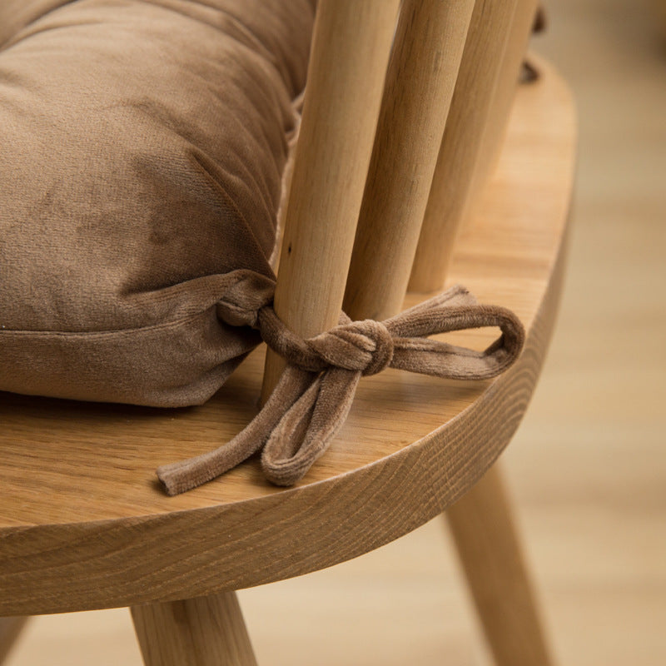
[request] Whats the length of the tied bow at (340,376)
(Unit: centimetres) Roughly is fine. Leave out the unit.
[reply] 13
